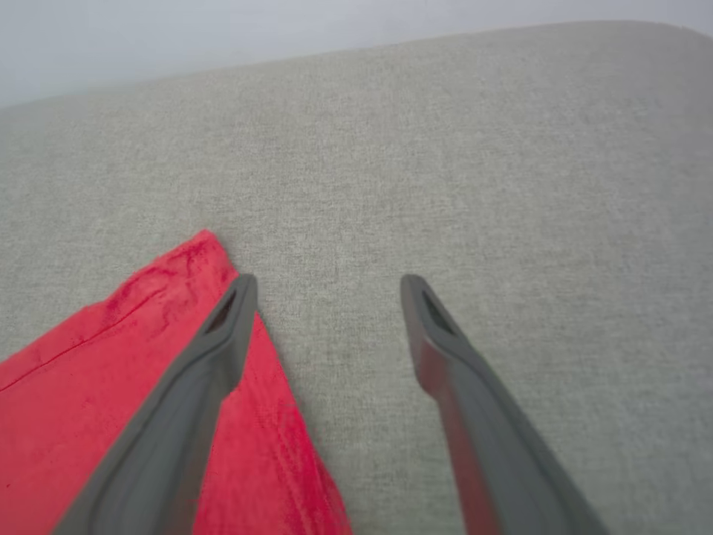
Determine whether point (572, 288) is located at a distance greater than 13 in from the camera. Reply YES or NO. NO
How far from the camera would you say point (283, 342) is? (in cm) 17.2 cm
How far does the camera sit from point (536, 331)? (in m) 0.171 m
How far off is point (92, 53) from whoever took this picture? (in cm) 44.5 cm
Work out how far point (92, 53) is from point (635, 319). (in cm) 63.8 cm
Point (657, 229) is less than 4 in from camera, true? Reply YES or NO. NO
